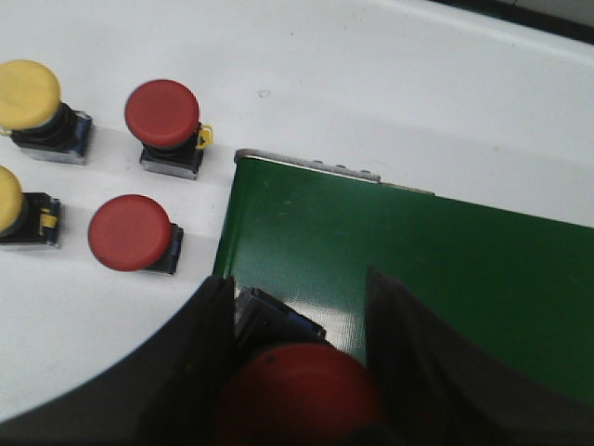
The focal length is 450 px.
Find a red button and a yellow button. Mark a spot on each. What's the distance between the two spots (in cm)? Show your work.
Red button: pixel (131, 227), depth ≈ 22.1 cm
Yellow button: pixel (30, 87), depth ≈ 23.1 cm
Difference across the image ≈ 8.8 cm
Depth difference = 23.1 - 22.1 = 1.0 cm
Straight-line distance = sqrt(difference across the image^2 + depth difference^2) = sqrt(8.8^2 + 1.0^2) = 8.9 cm
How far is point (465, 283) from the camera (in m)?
0.246
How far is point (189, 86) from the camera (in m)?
0.323
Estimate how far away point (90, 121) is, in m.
0.290
